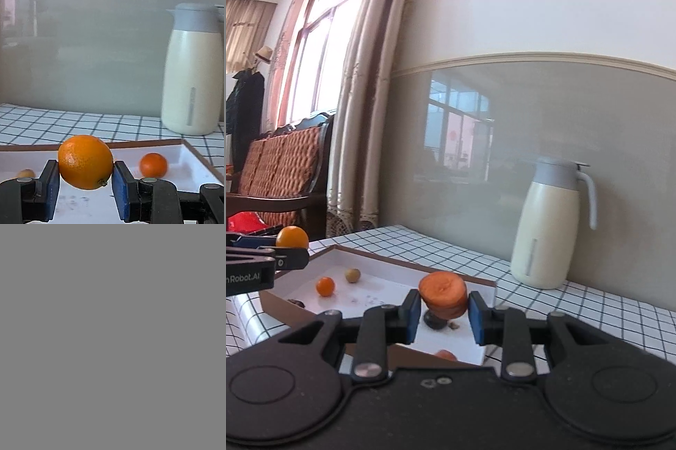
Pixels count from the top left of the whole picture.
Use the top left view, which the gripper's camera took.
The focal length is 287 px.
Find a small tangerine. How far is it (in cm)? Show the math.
Position in the image: (153, 165)
Opposite edges: (138, 165), (168, 165)
Span in pixels = 168 - 138 = 30 px
Physical span ≈ 4.5 cm
Depth = focal length · physical span / span in pixels = 287 · 4.5 / 30 = 43.0 cm
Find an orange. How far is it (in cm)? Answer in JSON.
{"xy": [85, 166], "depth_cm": 14.2}
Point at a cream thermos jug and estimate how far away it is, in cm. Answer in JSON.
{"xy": [195, 70], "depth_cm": 53.7}
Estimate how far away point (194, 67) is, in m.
0.54
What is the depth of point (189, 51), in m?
0.54
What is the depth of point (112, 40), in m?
0.69
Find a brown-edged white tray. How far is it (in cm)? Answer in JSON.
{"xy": [195, 166], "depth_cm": 40.4}
